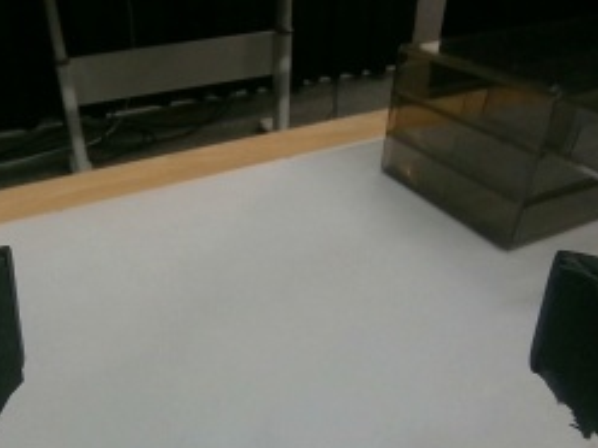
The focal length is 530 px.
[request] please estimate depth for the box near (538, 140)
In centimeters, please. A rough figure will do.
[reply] 33
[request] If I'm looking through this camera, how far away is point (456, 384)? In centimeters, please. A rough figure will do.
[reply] 26
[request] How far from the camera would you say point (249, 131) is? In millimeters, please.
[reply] 2105
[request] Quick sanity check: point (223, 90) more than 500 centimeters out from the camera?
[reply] nope
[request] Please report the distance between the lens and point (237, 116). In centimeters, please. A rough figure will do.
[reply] 224
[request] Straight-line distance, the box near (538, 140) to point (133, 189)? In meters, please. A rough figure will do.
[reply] 0.31
